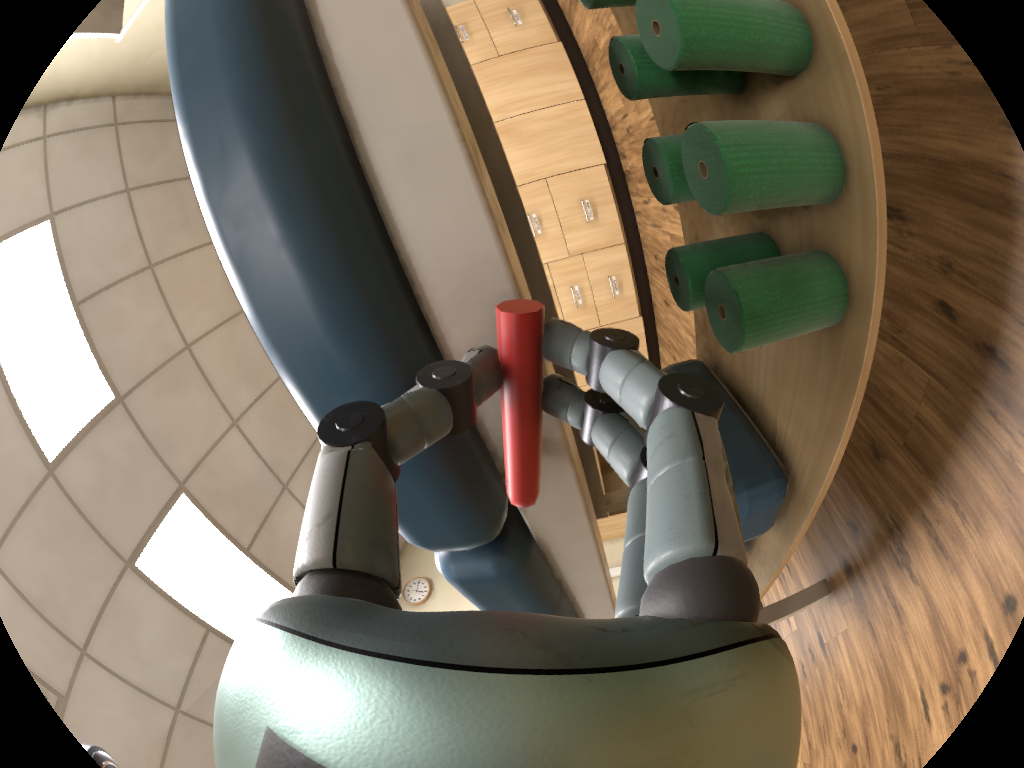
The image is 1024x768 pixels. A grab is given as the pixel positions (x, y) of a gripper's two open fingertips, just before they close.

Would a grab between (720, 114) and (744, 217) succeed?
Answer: Yes

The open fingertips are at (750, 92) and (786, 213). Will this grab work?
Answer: No

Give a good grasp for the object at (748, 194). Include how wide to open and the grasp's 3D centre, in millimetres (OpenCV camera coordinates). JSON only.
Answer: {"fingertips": [[720, 114], [743, 217]], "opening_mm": 90, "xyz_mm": [181, -177, 194]}

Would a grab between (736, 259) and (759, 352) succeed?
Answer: Yes

